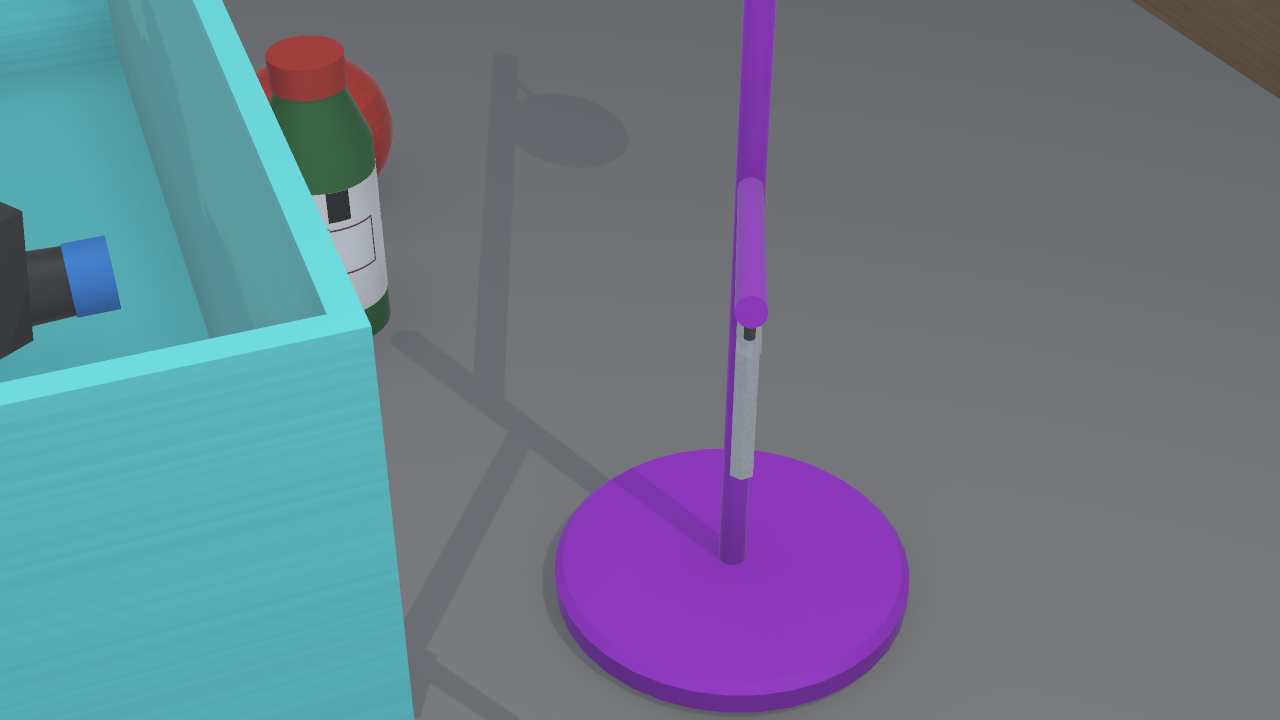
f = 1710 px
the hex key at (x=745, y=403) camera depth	41.3 cm
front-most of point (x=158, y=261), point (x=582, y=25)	Point (x=158, y=261)
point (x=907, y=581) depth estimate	58.6 cm
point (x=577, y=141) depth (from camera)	85.3 cm
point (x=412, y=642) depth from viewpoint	57.8 cm
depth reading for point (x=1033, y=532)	62.3 cm
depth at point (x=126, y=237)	77.4 cm
